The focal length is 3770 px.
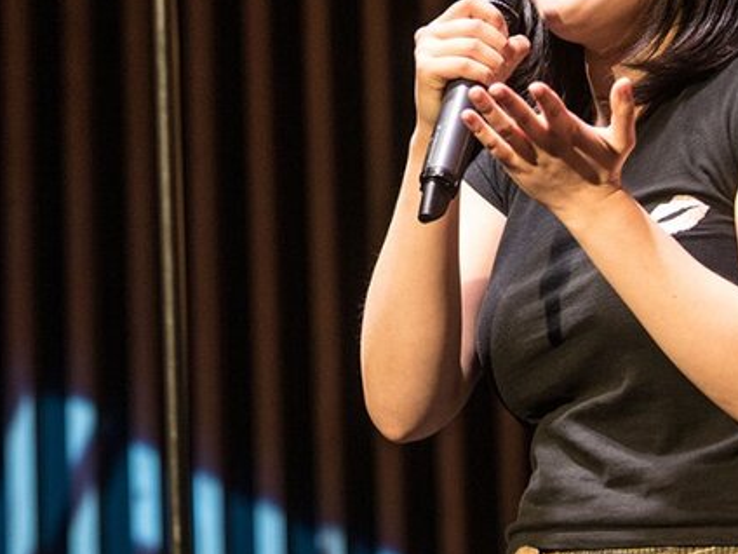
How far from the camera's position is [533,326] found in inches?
109

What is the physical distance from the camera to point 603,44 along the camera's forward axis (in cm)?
297

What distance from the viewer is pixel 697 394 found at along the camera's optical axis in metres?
2.57

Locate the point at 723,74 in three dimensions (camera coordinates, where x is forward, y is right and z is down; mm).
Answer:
(2742, 256, -147)

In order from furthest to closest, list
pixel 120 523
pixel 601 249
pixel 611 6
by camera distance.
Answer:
pixel 120 523 → pixel 611 6 → pixel 601 249

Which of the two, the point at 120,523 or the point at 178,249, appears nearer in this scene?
the point at 178,249

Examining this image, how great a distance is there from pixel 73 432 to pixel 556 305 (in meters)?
3.76

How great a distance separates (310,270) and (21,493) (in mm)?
677

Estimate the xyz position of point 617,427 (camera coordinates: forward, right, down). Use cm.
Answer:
(263, 17, 10)

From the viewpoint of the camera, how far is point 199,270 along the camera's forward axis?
6.64 meters

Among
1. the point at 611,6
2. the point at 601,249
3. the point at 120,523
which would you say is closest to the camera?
the point at 601,249

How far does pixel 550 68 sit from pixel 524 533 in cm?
68

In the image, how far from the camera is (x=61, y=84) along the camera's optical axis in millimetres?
6594

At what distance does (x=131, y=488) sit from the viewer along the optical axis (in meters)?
6.46

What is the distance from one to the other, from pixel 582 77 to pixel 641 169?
381 cm

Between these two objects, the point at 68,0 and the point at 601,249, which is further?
the point at 68,0

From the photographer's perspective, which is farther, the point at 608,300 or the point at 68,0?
the point at 68,0

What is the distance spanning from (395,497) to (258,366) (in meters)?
0.33

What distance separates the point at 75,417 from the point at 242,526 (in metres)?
0.36

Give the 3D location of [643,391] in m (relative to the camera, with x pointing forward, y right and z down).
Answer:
(2.60, 0.19, 0.08)

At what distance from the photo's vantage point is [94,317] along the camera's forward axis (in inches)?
257

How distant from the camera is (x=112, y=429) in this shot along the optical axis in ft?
21.3

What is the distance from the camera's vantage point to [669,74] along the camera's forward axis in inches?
110
